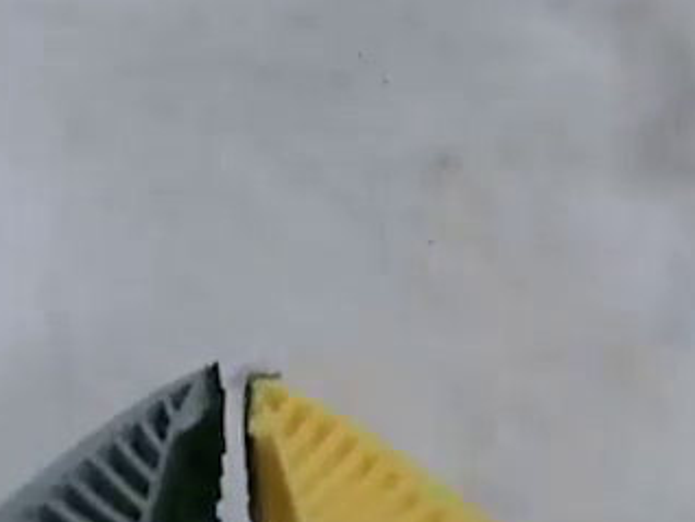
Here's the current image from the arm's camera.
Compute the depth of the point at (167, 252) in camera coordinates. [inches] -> About 7 in from the camera.
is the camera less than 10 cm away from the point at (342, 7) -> no
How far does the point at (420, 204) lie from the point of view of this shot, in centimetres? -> Its depth is about 17 cm.
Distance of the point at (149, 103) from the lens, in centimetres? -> The camera is 17 cm from the point at (149, 103).
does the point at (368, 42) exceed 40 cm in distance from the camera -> no
